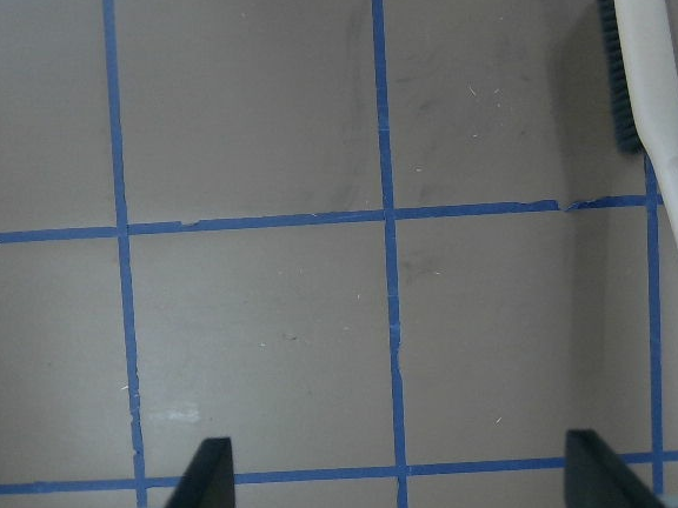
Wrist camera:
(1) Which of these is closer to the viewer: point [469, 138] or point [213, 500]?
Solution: Point [213, 500].
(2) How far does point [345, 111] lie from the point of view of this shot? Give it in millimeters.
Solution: About 489mm.
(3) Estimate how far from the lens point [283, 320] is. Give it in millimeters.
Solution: About 504mm.
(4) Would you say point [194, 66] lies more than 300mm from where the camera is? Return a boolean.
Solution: True
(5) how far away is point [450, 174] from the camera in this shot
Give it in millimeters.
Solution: About 489mm.
